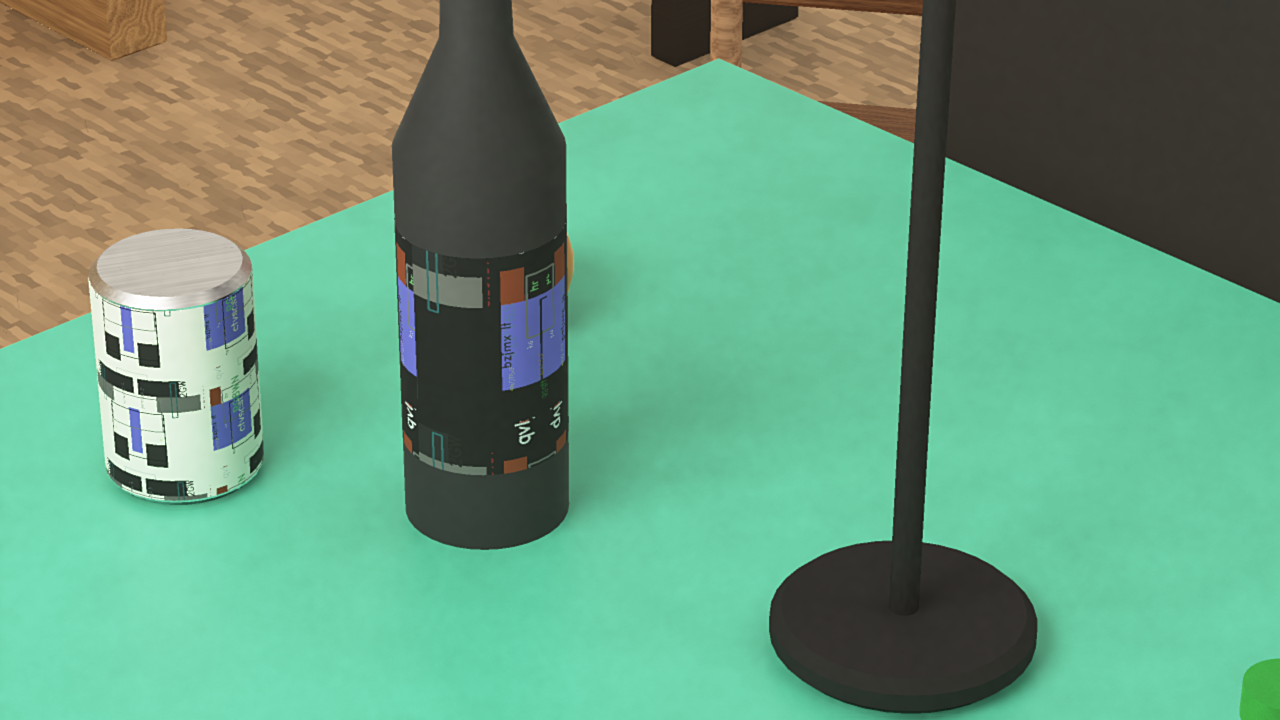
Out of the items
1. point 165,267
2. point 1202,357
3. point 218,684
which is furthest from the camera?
point 1202,357

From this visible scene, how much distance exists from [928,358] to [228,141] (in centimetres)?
266.6

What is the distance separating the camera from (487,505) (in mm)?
1482

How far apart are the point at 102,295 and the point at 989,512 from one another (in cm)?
41.8

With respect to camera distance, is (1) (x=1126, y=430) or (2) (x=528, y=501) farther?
(1) (x=1126, y=430)

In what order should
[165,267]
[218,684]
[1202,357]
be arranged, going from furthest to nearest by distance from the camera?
1. [1202,357]
2. [165,267]
3. [218,684]

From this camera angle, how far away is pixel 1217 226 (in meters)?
1.976

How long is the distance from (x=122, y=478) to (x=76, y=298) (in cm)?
211.5

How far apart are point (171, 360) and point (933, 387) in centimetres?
38.2

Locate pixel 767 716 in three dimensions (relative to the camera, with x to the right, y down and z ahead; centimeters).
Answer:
(5.4, 15.0, 138.4)

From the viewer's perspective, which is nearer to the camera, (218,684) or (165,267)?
(218,684)

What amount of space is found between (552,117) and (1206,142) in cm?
65.2

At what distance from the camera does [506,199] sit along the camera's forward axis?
1407 millimetres

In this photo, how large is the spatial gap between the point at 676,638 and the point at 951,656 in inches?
4.85

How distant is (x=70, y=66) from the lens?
4122 mm

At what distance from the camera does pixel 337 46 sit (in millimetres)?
4177

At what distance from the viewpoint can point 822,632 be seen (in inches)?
55.37

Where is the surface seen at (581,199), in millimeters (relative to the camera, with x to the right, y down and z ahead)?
(-32, -88, 1795)

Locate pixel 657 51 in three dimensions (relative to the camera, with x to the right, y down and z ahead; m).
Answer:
(0.022, -0.388, 4.135)

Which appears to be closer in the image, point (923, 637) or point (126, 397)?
point (923, 637)

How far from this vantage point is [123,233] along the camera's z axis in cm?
373.5

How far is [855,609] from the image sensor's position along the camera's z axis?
1.421 m

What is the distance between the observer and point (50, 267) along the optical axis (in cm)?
366.4
